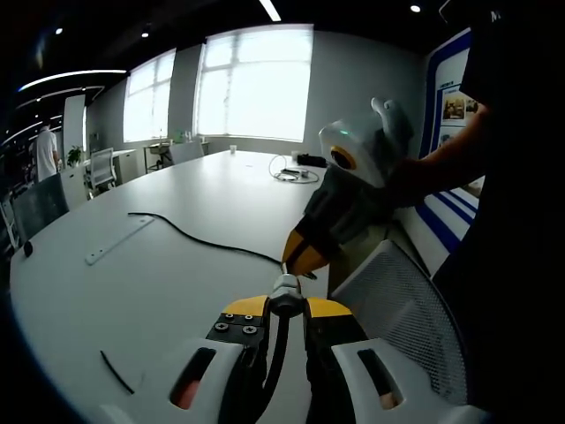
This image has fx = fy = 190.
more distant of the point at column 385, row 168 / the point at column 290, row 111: point at column 290, row 111
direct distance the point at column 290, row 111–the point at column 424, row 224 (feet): 7.3
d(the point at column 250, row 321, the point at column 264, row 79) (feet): 9.3
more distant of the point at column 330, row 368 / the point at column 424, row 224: point at column 424, row 224
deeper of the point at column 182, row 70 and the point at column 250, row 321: point at column 182, row 70
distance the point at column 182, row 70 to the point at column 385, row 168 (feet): 12.1
